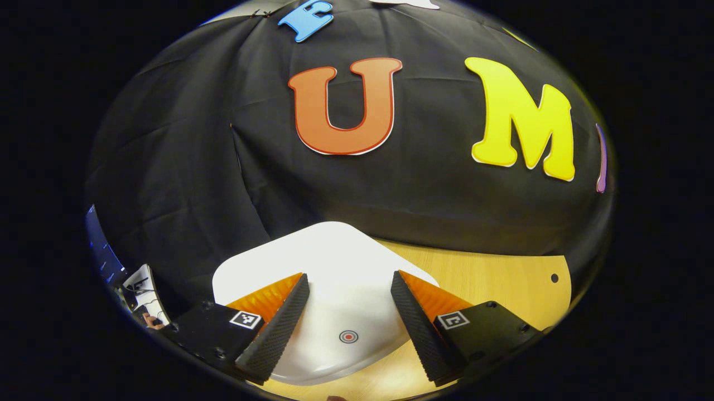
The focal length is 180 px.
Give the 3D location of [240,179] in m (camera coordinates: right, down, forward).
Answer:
(-0.430, -0.104, 0.556)

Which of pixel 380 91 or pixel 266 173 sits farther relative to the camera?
pixel 266 173

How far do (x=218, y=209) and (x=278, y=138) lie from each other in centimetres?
36.7

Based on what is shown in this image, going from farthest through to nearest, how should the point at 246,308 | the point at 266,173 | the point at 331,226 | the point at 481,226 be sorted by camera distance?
the point at 266,173 > the point at 481,226 > the point at 331,226 > the point at 246,308

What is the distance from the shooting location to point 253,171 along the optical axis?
1.812ft

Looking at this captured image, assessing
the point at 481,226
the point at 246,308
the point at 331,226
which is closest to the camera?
the point at 246,308

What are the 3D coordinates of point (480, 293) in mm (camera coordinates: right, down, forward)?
(337, 277, 339)

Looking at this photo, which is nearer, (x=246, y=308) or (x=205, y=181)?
(x=246, y=308)

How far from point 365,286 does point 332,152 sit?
363 mm

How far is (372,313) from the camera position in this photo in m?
0.13

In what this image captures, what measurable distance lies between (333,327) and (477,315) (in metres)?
0.12

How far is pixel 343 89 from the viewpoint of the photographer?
339mm

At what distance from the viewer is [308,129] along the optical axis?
0.42m

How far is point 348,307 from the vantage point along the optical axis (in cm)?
13.8

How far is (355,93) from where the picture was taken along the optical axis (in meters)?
0.34

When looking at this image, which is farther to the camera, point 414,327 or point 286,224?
point 286,224

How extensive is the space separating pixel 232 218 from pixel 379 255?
617 mm

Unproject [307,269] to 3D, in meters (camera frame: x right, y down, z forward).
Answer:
(-0.054, 0.081, 0.175)

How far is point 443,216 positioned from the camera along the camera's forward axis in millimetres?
412

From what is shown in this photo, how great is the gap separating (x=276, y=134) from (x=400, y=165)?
0.37 m

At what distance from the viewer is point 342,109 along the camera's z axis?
36.5 cm

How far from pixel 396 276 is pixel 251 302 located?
0.12 meters

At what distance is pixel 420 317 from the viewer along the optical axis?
0.08m
